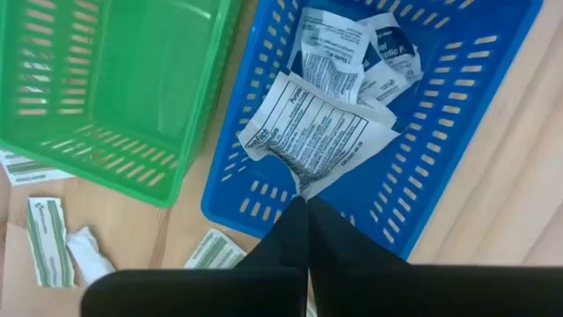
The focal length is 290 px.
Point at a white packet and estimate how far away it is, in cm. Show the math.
Pixel: (323, 133)
Edges: (265, 99), (355, 166)
Size in pixels = √((355 - 265)² + (166 - 99)²) = 112 px
True size ≈ 4.2 cm
Distance from the camera = focal length × true size / size in pixels = 290 × 4.2 / 112 = 10.9 cm
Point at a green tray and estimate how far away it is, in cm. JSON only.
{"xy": [112, 65], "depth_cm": 19.9}
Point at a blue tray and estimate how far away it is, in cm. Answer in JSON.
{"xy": [466, 32], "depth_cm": 14.8}
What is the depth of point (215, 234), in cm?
22.3
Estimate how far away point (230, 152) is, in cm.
15.4
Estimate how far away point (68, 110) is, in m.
0.193
